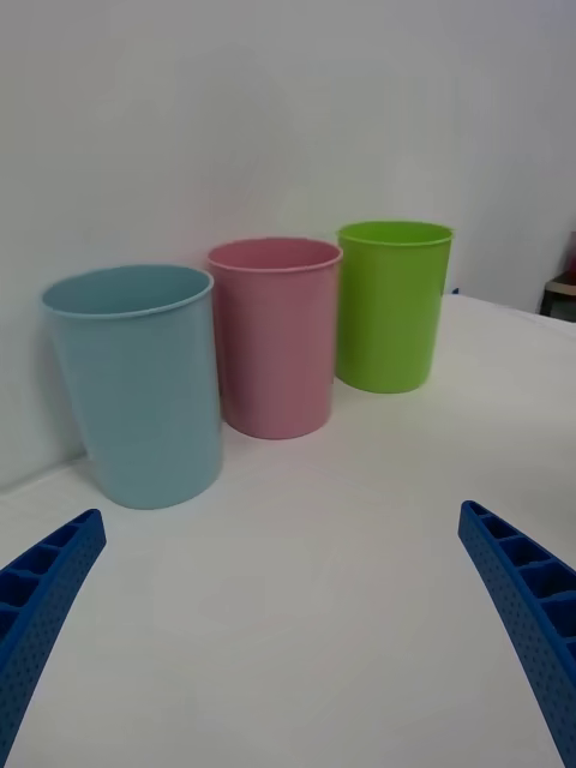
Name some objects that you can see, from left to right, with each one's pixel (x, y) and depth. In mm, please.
light blue plastic bin: [135, 347], 410 mm
pink plastic bin: [275, 299], 518 mm
green plastic bin: [394, 273], 618 mm

